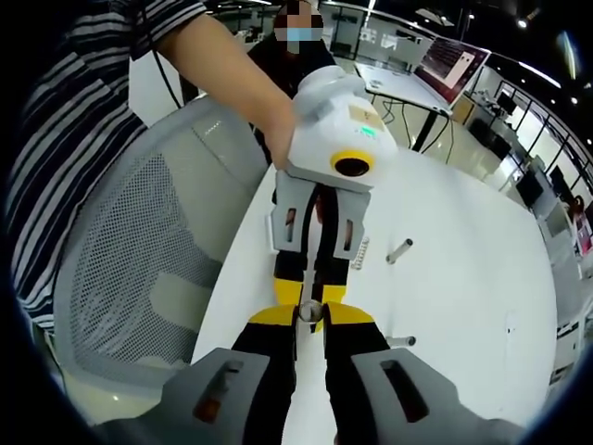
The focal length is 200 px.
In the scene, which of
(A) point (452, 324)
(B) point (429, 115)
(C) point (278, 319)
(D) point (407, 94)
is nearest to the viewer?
(C) point (278, 319)

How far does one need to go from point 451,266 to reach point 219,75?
1.471 ft

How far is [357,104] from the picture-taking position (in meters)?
0.108

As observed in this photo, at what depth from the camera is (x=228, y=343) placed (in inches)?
7.42

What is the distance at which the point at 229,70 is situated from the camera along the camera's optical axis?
0.491 ft

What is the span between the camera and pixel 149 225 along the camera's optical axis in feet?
0.633

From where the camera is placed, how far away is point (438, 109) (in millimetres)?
371

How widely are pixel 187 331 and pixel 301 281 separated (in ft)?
0.724

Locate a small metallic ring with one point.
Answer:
(310, 311)

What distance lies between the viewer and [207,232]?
27.0cm

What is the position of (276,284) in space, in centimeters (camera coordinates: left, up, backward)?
(2.2, -5.0, -14.3)

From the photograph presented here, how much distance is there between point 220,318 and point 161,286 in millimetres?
94

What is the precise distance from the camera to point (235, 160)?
0.998ft

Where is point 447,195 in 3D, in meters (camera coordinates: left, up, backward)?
(-0.350, 0.057, -0.389)

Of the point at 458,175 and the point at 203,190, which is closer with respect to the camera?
the point at 203,190

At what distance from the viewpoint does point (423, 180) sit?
40.6cm

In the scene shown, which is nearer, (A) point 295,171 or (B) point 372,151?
(B) point 372,151

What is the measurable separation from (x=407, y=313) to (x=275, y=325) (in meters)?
0.233
